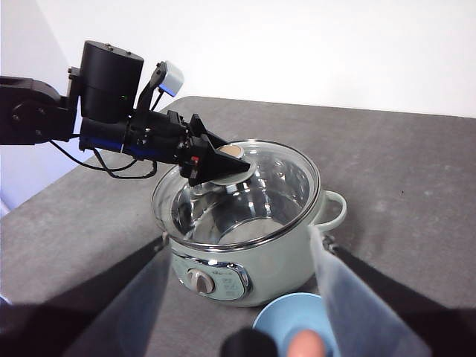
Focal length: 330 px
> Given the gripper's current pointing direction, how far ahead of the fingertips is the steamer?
0.213 m.
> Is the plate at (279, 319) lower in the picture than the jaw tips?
Yes.
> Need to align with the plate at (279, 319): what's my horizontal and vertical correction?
Right by 0.044 m, down by 0.238 m.
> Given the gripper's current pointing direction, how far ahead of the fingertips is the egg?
0.170 m.
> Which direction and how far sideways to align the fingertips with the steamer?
Right by 0.011 m.
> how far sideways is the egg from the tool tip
Right by 0.071 m.
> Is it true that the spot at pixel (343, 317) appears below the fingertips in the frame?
Yes.
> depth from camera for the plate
0.411 m.
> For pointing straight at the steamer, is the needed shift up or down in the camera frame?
Down.
